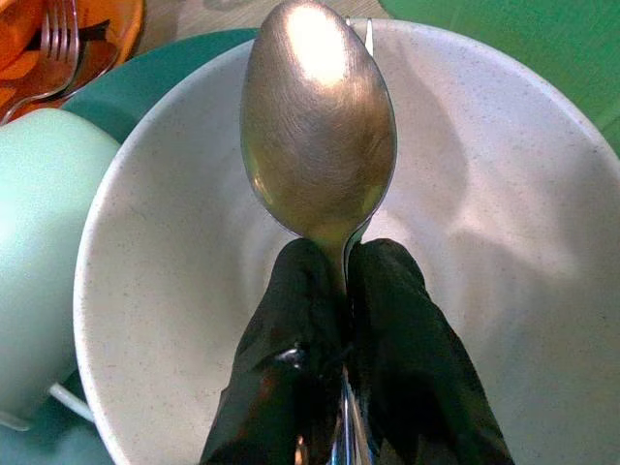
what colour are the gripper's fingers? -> black
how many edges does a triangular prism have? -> a triangular prism has nine edges.
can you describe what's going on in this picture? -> two dark gripper fingers are holding a spoon over a pale speckled bowl, with the tips of another utensil peeking out behind it. a light mint green piece of dishware sits on the left, and a fork lies on something orange in the top left corner. there's also a bright green surface at the top right.
Can you tell me whether the white bowl at (504, 242) or the spot at (371, 213) is closer to the camera? -> spot at (371, 213)
In three-dimensional space, how far apart are the gold spoon at (318, 116) and the white bowl at (504, 242), in centimetres? Number only. -> 8
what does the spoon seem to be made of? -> shiny metal
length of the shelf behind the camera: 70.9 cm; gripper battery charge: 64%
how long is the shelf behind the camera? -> the shelf behind the camera is 70.9 cm long.
